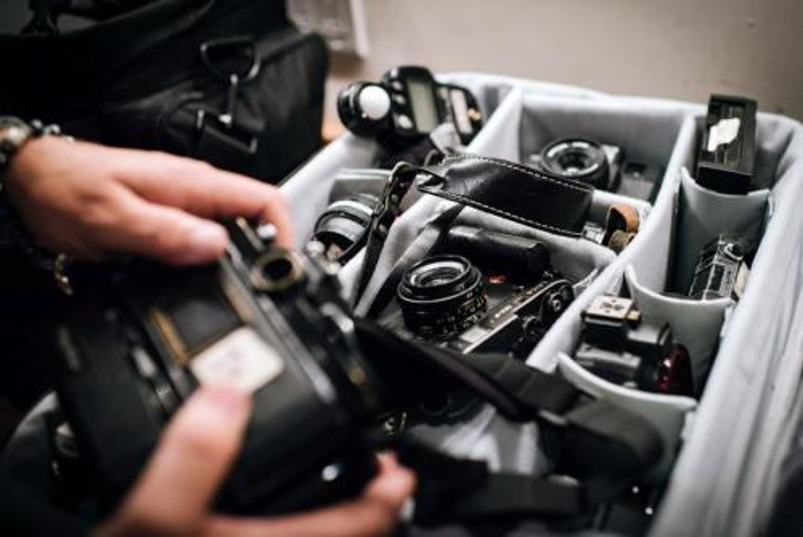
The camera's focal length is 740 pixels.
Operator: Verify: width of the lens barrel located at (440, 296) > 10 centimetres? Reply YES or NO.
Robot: NO
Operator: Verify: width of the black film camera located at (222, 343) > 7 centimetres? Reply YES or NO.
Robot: YES
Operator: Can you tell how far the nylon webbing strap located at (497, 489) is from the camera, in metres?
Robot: Maybe 0.316 metres.
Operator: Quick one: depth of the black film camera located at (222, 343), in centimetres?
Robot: Maybe 29.9 centimetres.
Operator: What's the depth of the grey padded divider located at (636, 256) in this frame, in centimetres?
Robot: 43.5 centimetres from the camera.
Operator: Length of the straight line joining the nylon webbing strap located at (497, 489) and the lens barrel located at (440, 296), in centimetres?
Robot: Just about 11.1 centimetres.
